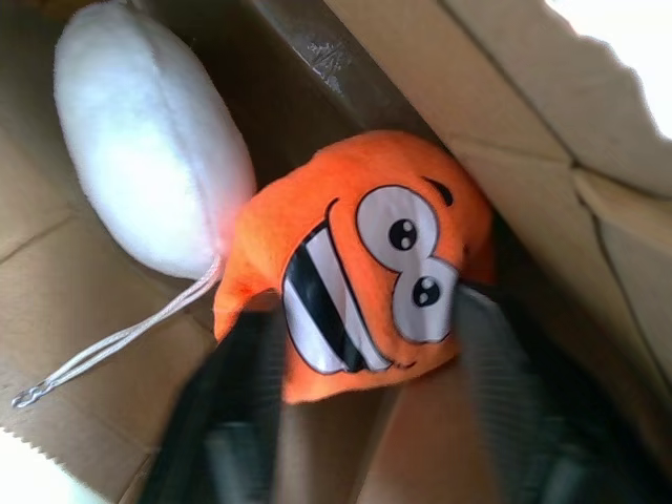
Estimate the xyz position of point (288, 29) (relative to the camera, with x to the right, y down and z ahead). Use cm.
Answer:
(-1.6, -8.4, 15.7)

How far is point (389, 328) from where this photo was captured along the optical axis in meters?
0.10

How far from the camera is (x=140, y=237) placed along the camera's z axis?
0.384ft

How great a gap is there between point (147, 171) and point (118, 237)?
2.3 cm

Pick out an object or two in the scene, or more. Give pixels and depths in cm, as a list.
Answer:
- white egg plush (147, 189): 11.3 cm
- orange carrot plush (361, 284): 9.3 cm

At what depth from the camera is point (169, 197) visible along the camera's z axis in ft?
0.37

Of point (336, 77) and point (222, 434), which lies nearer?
point (222, 434)

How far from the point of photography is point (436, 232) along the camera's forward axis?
3.83 inches

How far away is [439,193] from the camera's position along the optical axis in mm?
100

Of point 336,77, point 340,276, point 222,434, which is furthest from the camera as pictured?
point 336,77

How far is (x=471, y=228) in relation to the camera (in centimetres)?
10.3

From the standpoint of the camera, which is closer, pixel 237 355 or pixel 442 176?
pixel 237 355

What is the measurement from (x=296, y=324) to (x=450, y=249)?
1.58 inches

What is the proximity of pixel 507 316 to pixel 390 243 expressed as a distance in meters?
0.03

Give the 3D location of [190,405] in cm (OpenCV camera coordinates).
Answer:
(-2.2, 2.5, 6.5)

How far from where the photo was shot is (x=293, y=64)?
0.528ft

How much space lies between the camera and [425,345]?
0.10m

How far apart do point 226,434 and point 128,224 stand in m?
0.08
